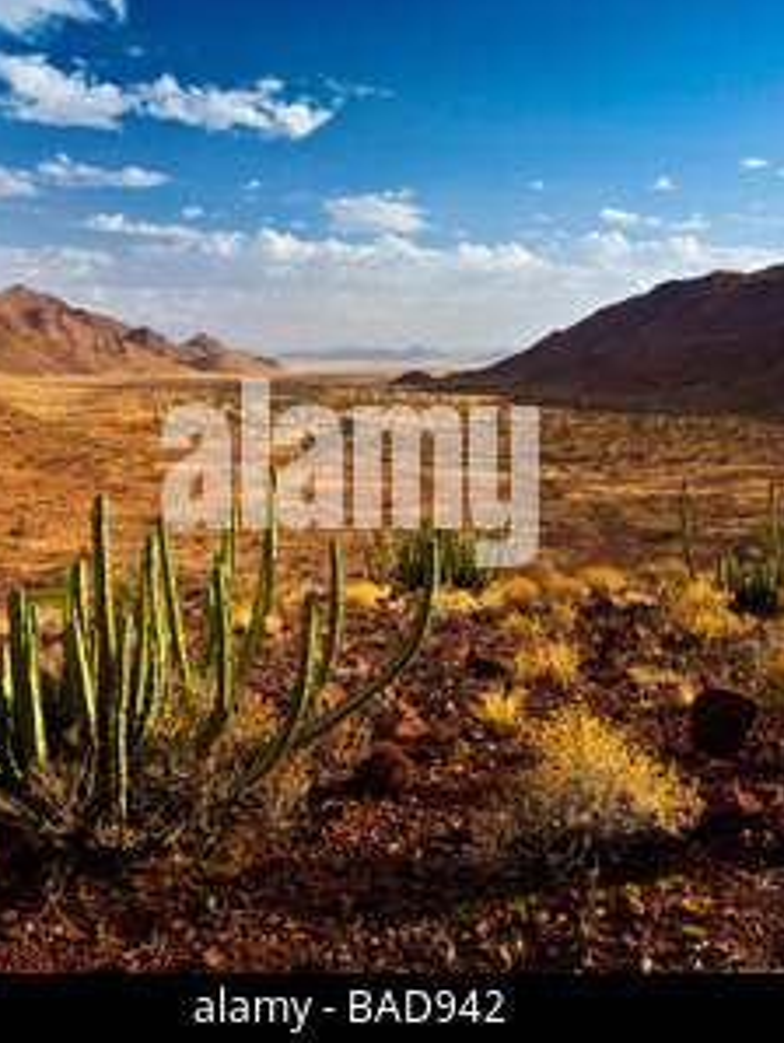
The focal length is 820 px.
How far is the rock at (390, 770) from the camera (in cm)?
425.0
